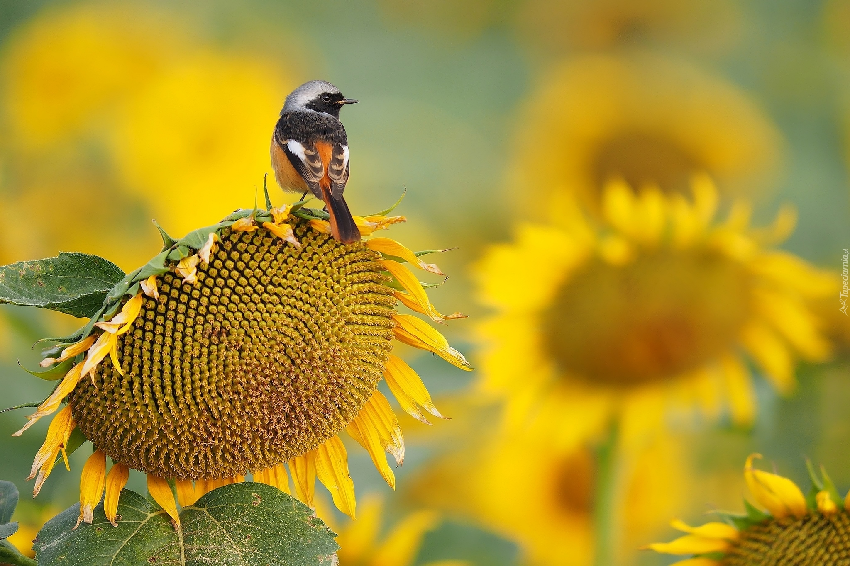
Quick one: depth of the bird at x=315, y=152?

The depth at the bird at x=315, y=152 is 95.3cm.

How much length does the sunflower center disc at x=244, y=360 have?

At its longest, the sunflower center disc at x=244, y=360 measures roughly 23.0cm.

Calculate the distance from the sunflower center disc at x=244, y=360 to the bird at x=315, y=152.

Measured point to point, the sunflower center disc at x=244, y=360 and the bird at x=315, y=152 are 17.8cm apart.

For a 10cm opening, is the bird at x=315, y=152 narrow enough?

Yes

